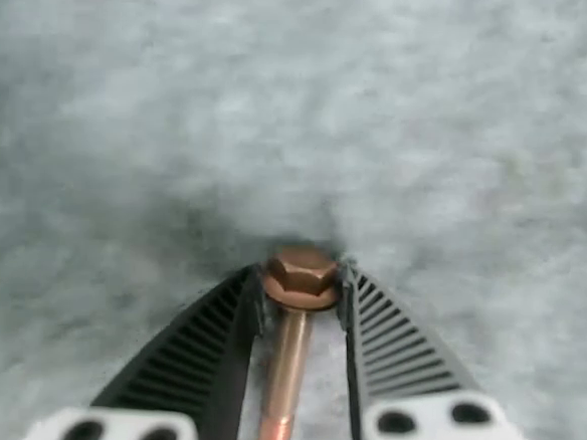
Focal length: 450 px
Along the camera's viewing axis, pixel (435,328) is 4.8 in out.
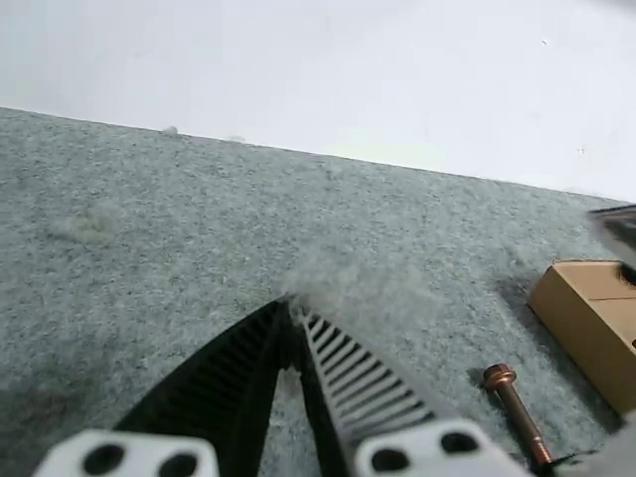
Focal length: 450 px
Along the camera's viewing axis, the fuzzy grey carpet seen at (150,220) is 12.4 in out.
